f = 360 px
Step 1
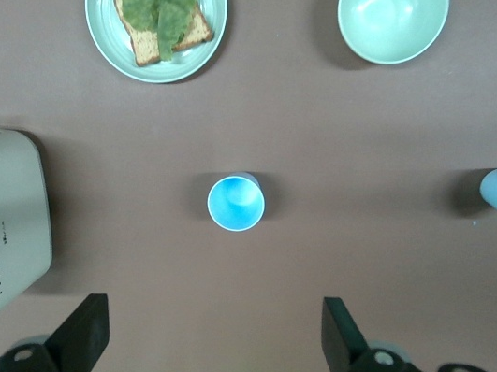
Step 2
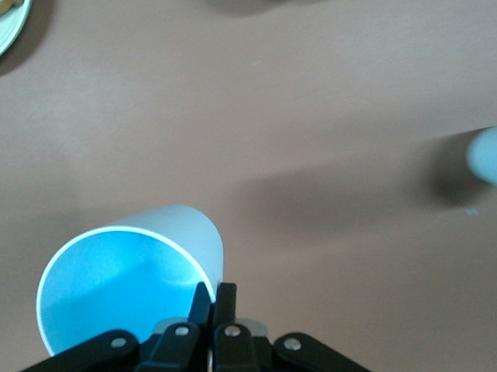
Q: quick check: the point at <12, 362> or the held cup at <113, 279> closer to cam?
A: the held cup at <113, 279>
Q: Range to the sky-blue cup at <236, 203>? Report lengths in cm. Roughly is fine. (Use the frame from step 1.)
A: about 57cm
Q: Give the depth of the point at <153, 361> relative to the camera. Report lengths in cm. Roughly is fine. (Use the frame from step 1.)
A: about 66cm
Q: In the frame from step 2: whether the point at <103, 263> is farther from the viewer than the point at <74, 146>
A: no
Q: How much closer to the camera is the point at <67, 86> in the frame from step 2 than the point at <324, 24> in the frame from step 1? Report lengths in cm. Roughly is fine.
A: 16cm
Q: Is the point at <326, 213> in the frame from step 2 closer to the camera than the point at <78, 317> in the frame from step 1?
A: no
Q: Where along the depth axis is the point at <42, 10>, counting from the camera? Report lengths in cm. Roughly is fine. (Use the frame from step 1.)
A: about 52cm
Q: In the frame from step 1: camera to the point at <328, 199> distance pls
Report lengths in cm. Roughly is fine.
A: about 57cm
